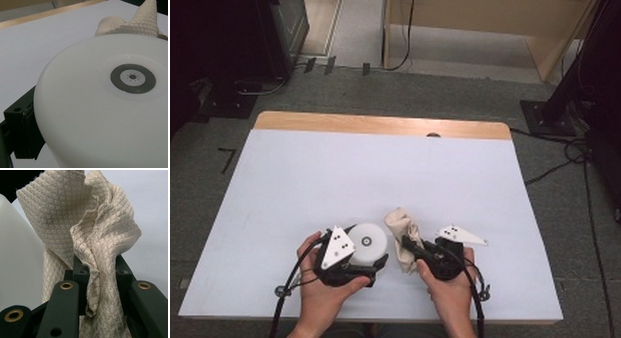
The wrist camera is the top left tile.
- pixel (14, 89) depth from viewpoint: 24.1 cm
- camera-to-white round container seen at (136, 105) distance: 5.6 cm
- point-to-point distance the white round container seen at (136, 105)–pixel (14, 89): 22.1 cm
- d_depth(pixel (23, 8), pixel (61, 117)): 149.9 cm
